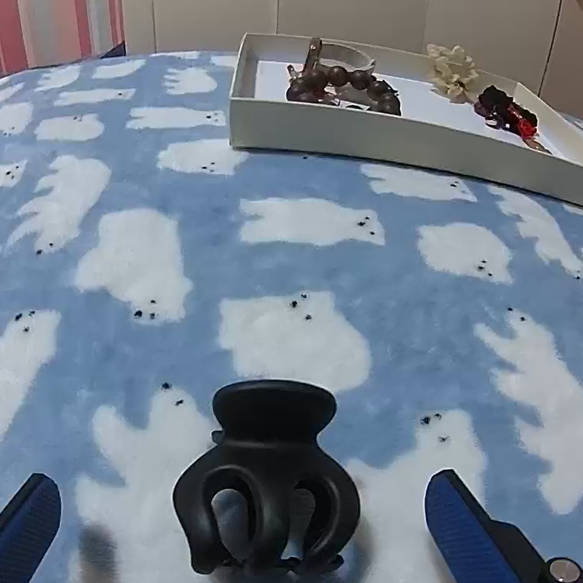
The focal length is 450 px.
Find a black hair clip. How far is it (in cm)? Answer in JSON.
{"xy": [266, 454], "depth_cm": 11.1}
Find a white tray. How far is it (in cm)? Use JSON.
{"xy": [435, 131], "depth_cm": 24.6}
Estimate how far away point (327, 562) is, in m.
0.099
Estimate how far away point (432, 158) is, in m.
0.262
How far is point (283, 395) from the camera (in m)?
0.109
